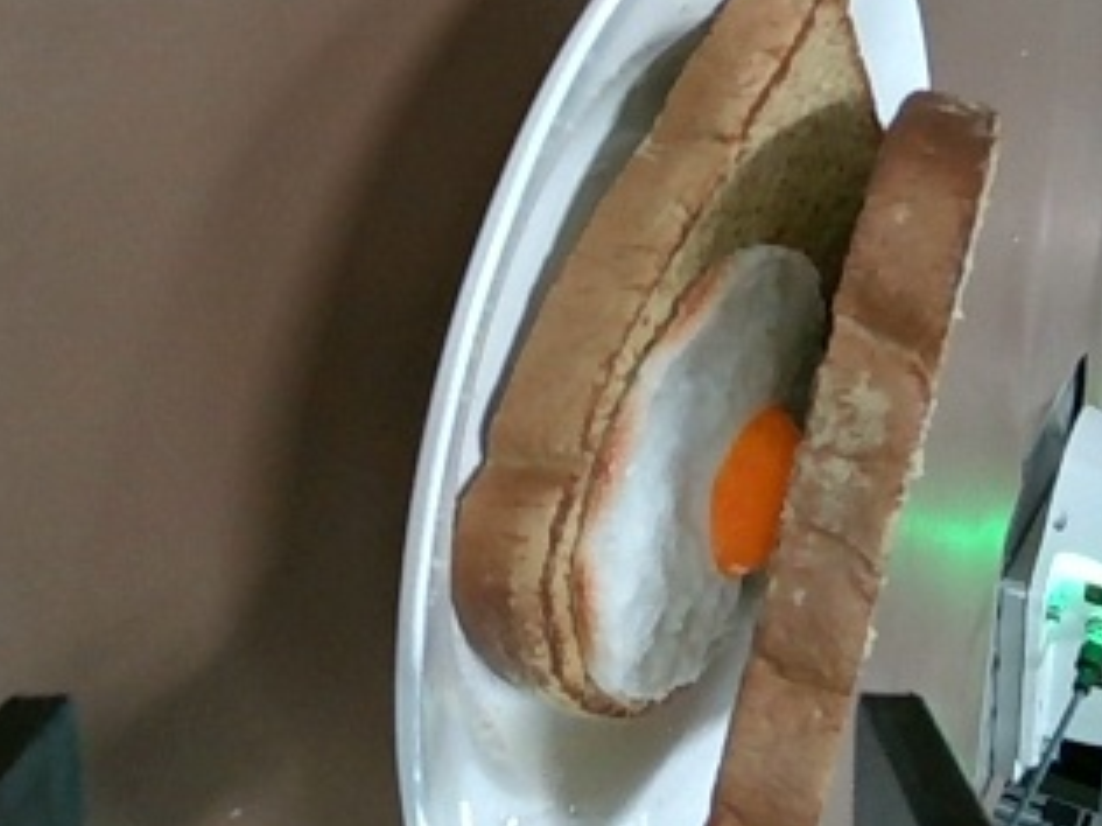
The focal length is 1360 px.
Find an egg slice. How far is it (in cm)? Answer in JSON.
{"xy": [701, 442], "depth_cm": 24.9}
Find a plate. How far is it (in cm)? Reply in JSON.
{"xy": [554, 820], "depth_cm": 25.9}
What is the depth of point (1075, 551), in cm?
75.9
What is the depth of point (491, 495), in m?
0.233
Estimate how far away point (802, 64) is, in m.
0.253
